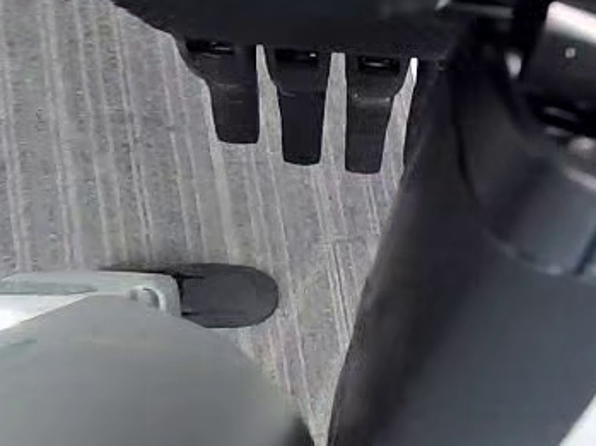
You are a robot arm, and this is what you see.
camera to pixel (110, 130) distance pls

606mm

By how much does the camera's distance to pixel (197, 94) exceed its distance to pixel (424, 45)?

554mm

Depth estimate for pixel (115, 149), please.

606mm

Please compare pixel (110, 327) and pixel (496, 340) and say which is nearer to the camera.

pixel (496, 340)

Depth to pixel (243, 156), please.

628mm

